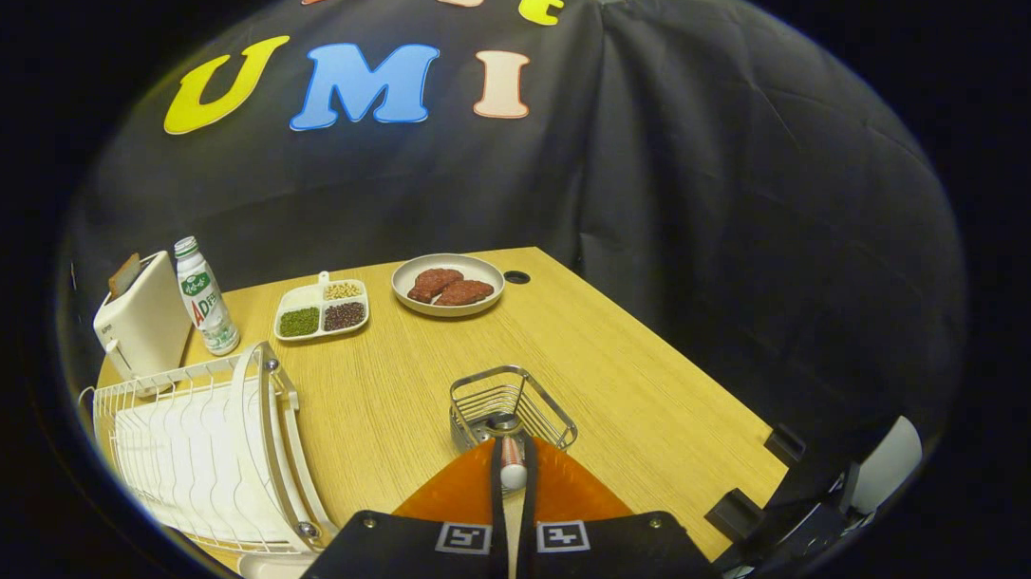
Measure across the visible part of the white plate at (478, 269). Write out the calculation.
Physical span: about 18.2 cm
Edge pixels: (392, 285), (504, 285)
Apparent span = 504 - 392 = 112 px
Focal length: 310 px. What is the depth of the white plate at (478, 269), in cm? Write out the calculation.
Distance from the camera = focal length * physical span / apparent span = 310 * 18.2 / 112 = 50.4 cm
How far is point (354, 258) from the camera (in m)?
0.652
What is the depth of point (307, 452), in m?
0.213
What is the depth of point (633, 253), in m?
0.891
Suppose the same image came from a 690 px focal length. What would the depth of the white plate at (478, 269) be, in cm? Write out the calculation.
Distance from the camera = focal length * physical span / apparent span = 690 * 18.2 / 112 = 112.1 cm
